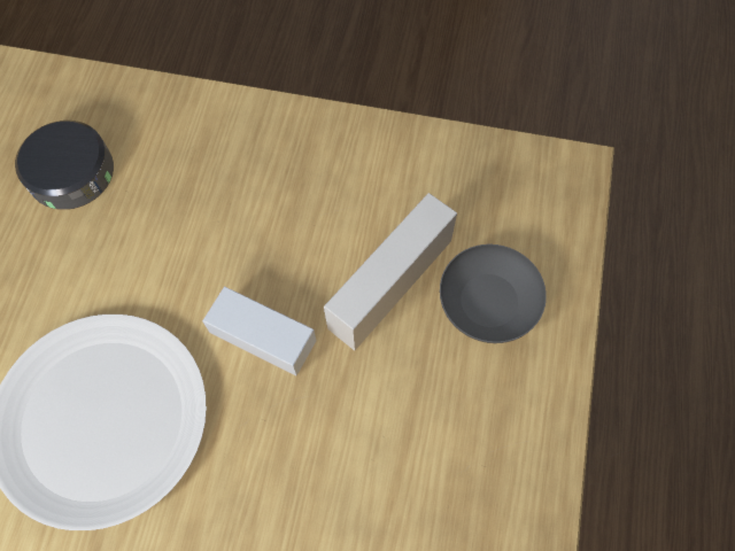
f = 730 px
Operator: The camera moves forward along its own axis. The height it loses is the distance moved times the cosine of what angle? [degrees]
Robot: around 23°
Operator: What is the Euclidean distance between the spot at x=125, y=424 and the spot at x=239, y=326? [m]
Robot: around 0.127 m
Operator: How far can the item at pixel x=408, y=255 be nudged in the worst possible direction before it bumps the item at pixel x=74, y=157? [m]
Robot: around 0.263 m
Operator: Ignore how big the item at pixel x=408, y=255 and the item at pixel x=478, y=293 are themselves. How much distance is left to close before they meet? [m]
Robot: around 0.016 m
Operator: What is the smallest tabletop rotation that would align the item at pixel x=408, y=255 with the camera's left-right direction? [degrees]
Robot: around 50°
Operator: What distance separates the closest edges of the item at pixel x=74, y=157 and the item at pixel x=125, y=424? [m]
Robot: around 0.120 m
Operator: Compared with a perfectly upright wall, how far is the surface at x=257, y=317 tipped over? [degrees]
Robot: around 90°
